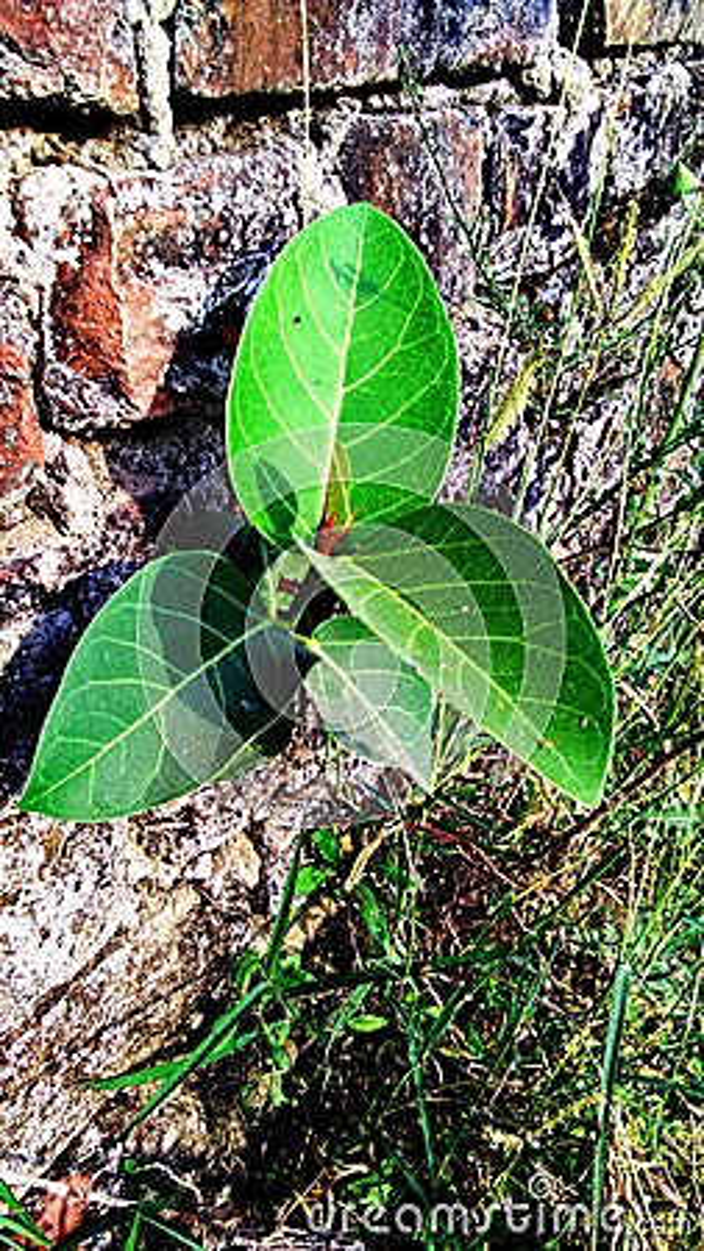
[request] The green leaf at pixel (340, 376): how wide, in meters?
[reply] About 0.079 m
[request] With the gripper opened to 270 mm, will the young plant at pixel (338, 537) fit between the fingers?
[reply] Yes
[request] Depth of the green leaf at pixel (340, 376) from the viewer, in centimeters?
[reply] About 69.7 cm
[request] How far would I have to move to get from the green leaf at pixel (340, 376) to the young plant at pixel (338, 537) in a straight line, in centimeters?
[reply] About 5.8 cm
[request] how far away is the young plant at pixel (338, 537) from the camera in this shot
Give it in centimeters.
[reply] About 70.9 cm
